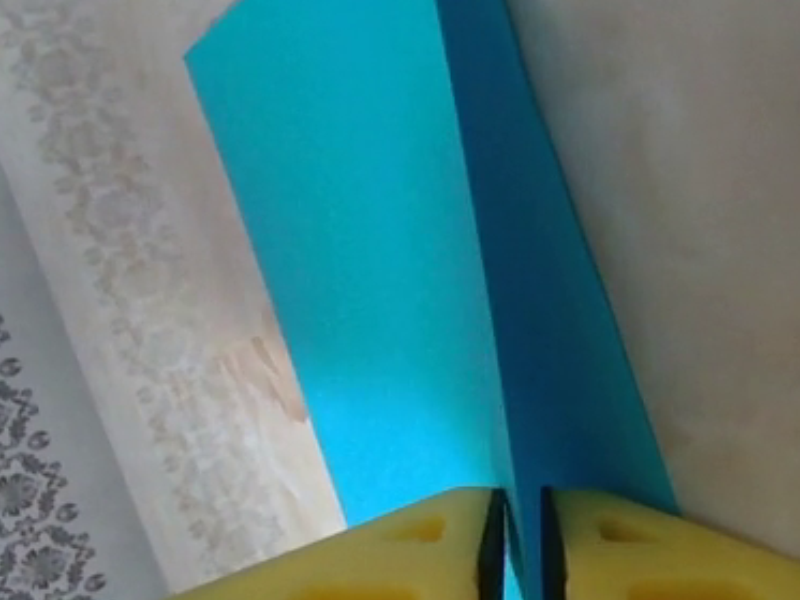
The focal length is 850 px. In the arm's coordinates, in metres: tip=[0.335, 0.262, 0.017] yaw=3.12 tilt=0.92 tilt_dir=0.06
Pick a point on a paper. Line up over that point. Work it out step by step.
Paper: pixel (378, 129)
Where the gripper would land: (525, 526)
Gap right in the picture ≈ -0.035 m
Gap up in the picture ≈ 0.033 m
Picture right, in the arm's axes = (cos(yaw), sin(yaw)) = (cos(3.12), sin(3.12)) = (-1.000, 0.022)
Picture up, in the arm's axes = (-sin(yaw), cos(yaw)) = (-0.022, -1.000)
Move = gap right · picture right + gap up · picture up = -0.035 · (-1.000, 0.022) + 0.033 · (-0.022, -1.000) = (0.034, -0.034) m
Goal = tip + move = (0.335, 0.262) + (0.034, -0.034) = (0.369, 0.228) m
Distance to move = √(0.034² + (-0.034)²) = 0.048 m
Lined up to begin with (within 0.02 m)? 0.048 ≥ 0.02, so no
